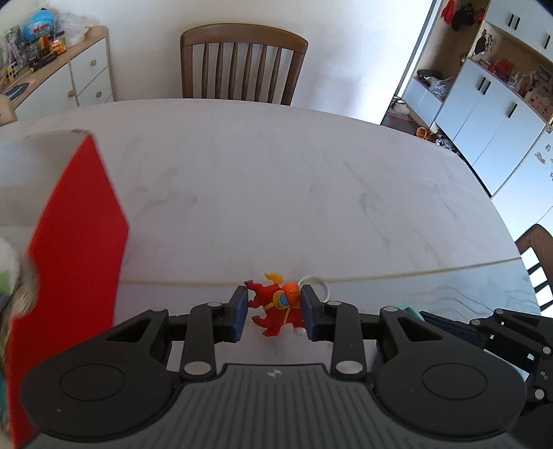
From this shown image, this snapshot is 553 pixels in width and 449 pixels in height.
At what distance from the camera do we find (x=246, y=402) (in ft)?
0.16

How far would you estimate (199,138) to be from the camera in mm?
309

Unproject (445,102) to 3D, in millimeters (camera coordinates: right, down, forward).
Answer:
(1638, -1225, 1841)

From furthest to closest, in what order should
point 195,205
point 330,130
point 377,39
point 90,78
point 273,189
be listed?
1. point 377,39
2. point 90,78
3. point 330,130
4. point 273,189
5. point 195,205

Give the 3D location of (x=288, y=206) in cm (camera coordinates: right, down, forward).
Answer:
(1.6, -2.5, 26.7)

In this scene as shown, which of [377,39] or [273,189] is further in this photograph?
[377,39]

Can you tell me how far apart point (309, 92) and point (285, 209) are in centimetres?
98.5

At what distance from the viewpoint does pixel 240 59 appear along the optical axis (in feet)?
2.69

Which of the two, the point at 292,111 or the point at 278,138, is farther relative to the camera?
the point at 292,111

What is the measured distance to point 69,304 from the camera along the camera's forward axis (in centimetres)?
10.9

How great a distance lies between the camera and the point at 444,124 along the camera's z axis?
192.1 centimetres

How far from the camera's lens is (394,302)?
0.22 m

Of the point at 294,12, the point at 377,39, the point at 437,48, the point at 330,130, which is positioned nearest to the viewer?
the point at 330,130

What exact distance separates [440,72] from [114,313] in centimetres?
332.7

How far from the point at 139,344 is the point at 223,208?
0.20 m

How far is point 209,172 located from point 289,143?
4.69 inches

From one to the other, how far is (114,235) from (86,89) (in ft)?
2.72

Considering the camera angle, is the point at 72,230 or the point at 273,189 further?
the point at 273,189

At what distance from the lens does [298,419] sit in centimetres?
4.3

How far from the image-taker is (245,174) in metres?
0.28

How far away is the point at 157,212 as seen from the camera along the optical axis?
235 millimetres

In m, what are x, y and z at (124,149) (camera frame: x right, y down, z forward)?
(-0.190, -0.103, 0.278)

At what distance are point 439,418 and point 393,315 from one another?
5.5 centimetres
